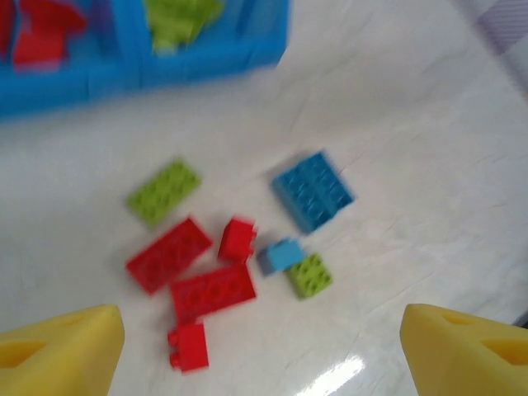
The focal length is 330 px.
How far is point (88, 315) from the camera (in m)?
0.081
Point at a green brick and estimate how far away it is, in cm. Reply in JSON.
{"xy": [175, 181], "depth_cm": 28.9}
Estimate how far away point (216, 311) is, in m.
0.248
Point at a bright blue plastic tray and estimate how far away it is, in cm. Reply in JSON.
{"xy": [112, 61], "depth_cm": 26.0}
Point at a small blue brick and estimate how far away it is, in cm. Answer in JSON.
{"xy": [283, 255], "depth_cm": 27.3}
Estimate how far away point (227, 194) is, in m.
0.311
